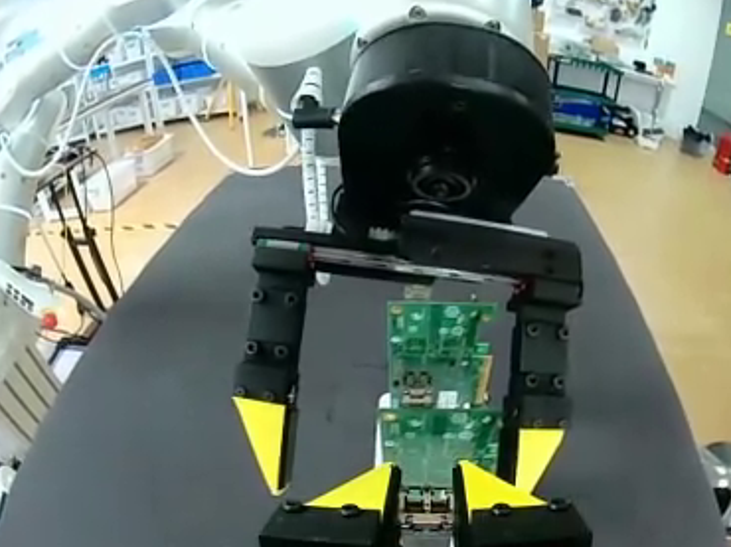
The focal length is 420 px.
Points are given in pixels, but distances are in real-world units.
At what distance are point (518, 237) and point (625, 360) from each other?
1.023 ft

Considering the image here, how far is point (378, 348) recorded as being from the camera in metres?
0.412

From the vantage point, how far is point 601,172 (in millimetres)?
2661

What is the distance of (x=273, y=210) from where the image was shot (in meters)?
0.659

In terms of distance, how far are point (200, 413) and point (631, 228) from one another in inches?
93.95

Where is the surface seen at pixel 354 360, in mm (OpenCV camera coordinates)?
(-12, 84, 401)

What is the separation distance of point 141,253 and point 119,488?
2124 millimetres

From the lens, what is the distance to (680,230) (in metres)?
2.008

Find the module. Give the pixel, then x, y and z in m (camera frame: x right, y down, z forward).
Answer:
(425,526), at (0.016, 0.080, 0.114)

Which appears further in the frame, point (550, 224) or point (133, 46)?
point (133, 46)

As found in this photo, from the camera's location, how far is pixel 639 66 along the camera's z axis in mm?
3086

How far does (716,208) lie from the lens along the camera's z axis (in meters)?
2.280

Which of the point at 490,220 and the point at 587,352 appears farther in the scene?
the point at 587,352

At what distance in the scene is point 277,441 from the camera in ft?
0.475

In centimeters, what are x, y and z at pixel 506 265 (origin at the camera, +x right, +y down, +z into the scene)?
(5.4, -0.4, 15.5)

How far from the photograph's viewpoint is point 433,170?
119 mm

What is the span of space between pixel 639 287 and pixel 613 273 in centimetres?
144.5

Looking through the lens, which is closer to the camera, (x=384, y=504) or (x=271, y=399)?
(x=384, y=504)
